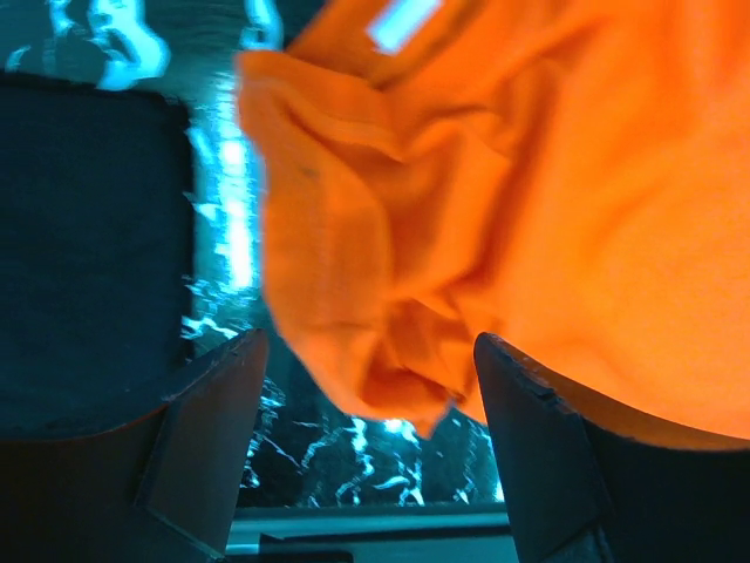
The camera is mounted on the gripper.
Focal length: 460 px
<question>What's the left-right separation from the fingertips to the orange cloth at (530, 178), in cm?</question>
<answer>6.9 centimetres right</answer>
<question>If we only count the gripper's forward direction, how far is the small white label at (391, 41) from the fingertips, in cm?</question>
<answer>About 11.2 centimetres</answer>
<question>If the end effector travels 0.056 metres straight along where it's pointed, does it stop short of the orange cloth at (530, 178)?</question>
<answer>Yep</answer>
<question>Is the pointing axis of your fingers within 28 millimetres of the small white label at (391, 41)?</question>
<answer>Nope</answer>
